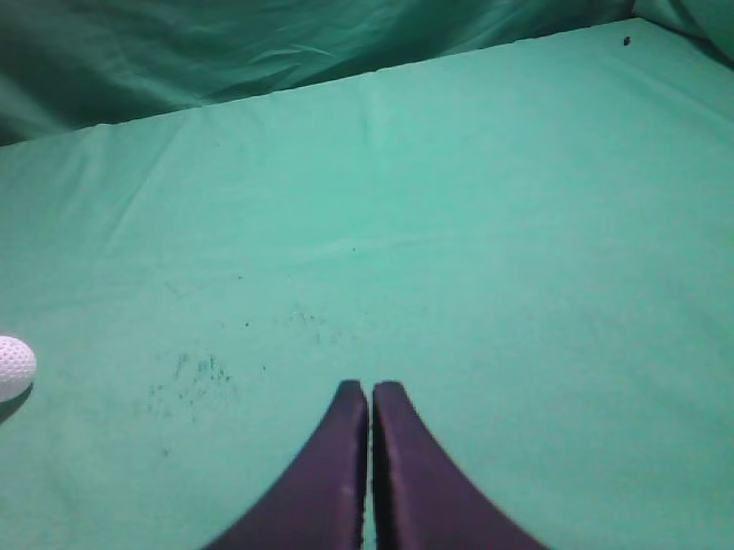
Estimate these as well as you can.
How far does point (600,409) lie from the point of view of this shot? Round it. 0.26 m
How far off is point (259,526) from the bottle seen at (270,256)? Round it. There isn't a bottle in this view.
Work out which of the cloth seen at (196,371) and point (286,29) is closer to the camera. the cloth seen at (196,371)
